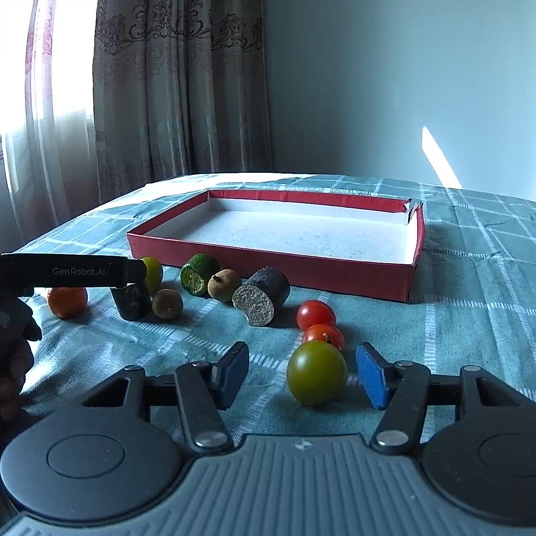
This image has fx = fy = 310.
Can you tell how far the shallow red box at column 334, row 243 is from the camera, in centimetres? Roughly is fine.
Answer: 36
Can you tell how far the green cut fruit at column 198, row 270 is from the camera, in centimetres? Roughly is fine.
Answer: 26
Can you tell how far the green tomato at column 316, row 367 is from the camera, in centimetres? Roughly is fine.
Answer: 15
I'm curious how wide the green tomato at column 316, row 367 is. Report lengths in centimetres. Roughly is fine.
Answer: 3
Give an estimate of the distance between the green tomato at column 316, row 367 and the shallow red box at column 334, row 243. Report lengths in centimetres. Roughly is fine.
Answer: 22
